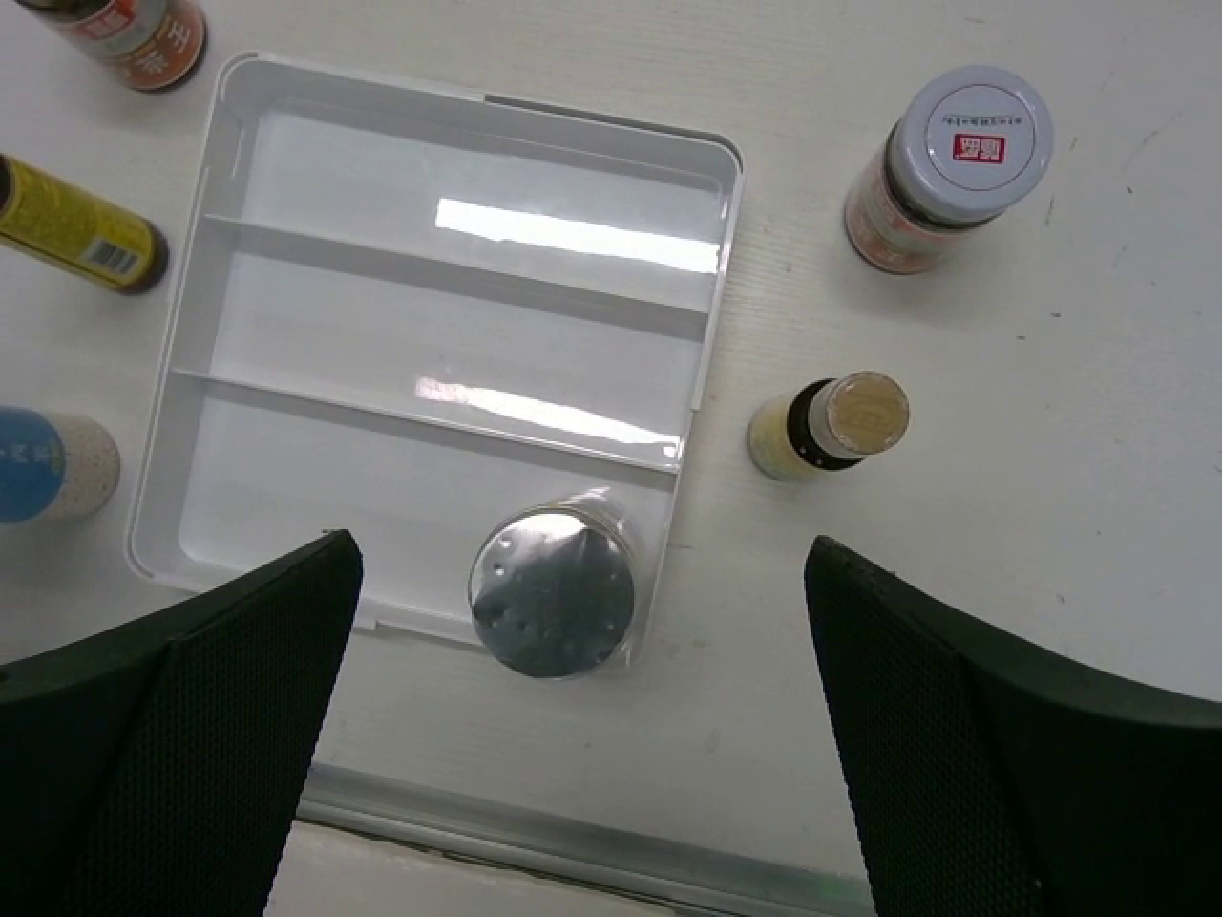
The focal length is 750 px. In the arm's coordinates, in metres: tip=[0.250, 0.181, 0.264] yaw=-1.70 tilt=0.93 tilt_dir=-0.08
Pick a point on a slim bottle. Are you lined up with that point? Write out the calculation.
Slim bottle: at (52, 220)
Going straight down, the gripper lands at: (613, 533)
Gap right in the image: about -0.266 m
Gap up in the image: about 0.138 m
Image right, in the arm's axes = (cos(yaw), sin(yaw)) = (cos(-1.70), sin(-1.70)) = (-0.129, -0.992)
Image up, in the arm's axes = (-sin(yaw), cos(yaw)) = (0.992, -0.129)
Move = gap right * image right + gap up * image up = -0.266 * (-0.129, -0.992) + 0.138 * (0.992, -0.129) = (0.171, 0.246) m
Goal = tip + move = (0.250, 0.181) + (0.171, 0.246) = (0.421, 0.427) m
Length of the move = sqrt(0.171^2 + 0.246^2) = 0.300 m
Lined up (within 0.02 m)? 0.300 >= 0.02, so no
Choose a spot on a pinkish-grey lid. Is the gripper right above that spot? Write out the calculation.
Pinkish-grey lid: at (974, 134)
Going straight down, the gripper lands at: (613, 533)
Gap right in the image: about 0.143 m
Gap up in the image: about 0.162 m
Image right, in the arm's axes = (cos(yaw), sin(yaw)) = (cos(-1.70), sin(-1.70)) = (-0.129, -0.992)
Image up, in the arm's axes = (-sin(yaw), cos(yaw)) = (0.992, -0.129)
Move = gap right * image right + gap up * image up = 0.143 * (-0.129, -0.992) + 0.162 * (0.992, -0.129) = (0.142, -0.163) m
Goal = tip + move = (0.250, 0.181) + (0.142, -0.163) = (0.392, 0.018) m
Length of the move = sqrt(0.142^2 + (-0.163)^2) = 0.216 m
Lined up (within 0.02 m)? 0.216 >= 0.02, so no
